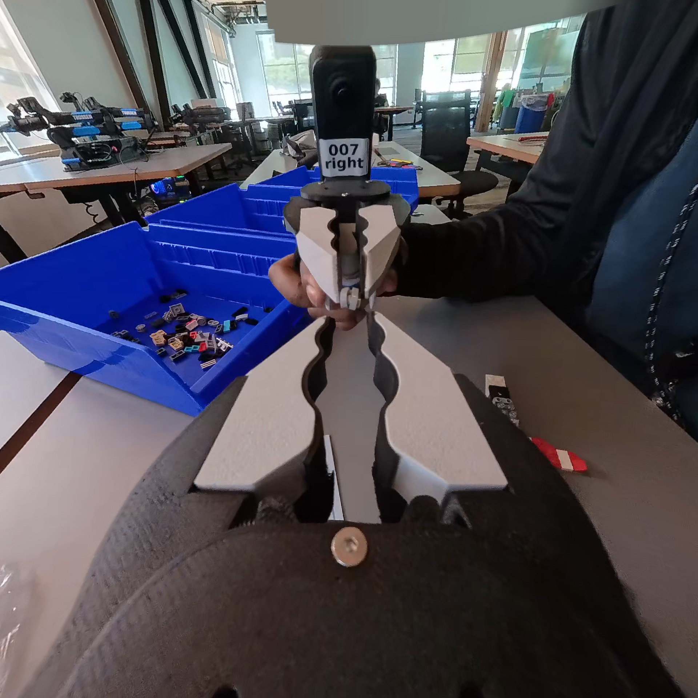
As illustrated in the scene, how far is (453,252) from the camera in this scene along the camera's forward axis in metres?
0.348

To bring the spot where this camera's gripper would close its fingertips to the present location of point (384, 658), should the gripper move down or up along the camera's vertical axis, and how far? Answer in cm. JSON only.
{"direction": "down", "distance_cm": 5.8}

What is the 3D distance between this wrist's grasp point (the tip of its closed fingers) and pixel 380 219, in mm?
83

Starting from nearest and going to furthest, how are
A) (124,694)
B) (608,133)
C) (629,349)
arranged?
1. (124,694)
2. (608,133)
3. (629,349)

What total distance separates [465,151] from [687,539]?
2917 millimetres

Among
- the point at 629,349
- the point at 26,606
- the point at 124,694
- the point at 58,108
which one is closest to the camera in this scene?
the point at 124,694

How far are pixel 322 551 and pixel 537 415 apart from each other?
0.916 ft

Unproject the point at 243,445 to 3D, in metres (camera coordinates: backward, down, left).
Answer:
(-0.072, 0.024, 0.026)

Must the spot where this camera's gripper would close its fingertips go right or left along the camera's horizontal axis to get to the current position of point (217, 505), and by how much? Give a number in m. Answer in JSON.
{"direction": "left", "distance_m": 0.027}

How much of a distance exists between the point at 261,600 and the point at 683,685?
23.9cm

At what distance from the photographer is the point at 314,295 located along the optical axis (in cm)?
19.3

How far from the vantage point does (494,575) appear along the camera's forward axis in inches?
1.84

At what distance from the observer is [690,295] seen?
22.2 cm

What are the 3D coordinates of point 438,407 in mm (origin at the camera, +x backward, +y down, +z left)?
(-82, 17, -25)

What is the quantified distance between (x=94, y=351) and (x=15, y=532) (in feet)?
0.453

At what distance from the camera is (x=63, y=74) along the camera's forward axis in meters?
3.078

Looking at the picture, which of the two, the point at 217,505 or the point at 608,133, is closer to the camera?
the point at 217,505

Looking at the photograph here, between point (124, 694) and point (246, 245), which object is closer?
point (124, 694)

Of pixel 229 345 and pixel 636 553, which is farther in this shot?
pixel 229 345

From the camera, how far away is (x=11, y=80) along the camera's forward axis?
257.3 cm

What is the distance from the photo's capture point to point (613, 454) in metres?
0.235

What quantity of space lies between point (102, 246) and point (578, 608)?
53.9cm

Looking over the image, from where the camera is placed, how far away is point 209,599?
44 millimetres

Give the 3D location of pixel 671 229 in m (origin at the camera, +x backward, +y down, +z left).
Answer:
(-0.222, -0.091, -0.245)

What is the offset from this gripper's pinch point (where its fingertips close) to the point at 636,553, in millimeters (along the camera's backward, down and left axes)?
(-32, 145, -180)

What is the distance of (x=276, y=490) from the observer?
0.216 feet

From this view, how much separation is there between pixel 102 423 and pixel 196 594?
0.321 metres
